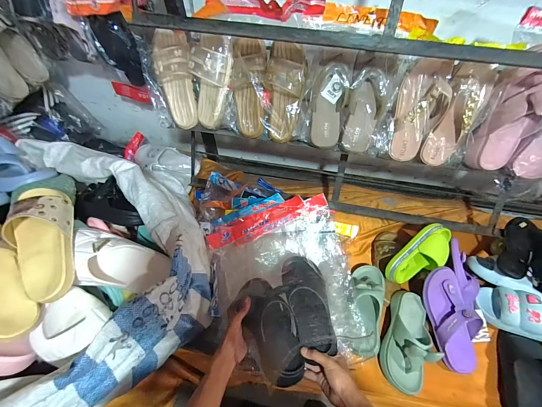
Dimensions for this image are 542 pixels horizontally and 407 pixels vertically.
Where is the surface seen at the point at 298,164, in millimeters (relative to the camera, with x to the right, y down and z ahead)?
(125, -178, 1156)

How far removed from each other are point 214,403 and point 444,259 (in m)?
0.703

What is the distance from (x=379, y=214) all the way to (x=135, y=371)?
79.1 cm

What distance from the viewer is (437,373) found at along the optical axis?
0.678 metres

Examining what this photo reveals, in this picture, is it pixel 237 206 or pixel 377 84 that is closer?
pixel 377 84

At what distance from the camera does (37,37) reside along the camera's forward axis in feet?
2.415

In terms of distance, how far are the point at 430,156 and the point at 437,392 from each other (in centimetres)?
61.2

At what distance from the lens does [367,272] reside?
779 mm

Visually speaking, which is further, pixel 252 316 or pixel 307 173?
pixel 307 173

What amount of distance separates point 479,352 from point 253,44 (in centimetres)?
101.0

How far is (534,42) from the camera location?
50.7 centimetres

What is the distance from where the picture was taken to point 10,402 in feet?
1.178

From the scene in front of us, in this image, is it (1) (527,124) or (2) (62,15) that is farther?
(2) (62,15)

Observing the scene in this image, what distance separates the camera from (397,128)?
0.598 metres

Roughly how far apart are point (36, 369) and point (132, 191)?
391 millimetres

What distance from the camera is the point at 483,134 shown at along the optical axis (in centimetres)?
57.4

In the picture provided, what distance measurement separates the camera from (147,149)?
1.024 meters

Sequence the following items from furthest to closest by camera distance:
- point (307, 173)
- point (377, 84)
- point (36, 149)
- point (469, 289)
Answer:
point (307, 173), point (469, 289), point (36, 149), point (377, 84)

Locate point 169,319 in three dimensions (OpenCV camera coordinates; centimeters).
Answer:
(-21.8, 24.7, 54.4)

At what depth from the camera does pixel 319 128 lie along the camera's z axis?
63.2 cm

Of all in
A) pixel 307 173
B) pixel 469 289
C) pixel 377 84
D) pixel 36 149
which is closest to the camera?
pixel 377 84

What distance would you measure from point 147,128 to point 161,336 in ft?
3.039

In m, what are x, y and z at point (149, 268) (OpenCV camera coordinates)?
(-0.262, 0.141, 0.549)
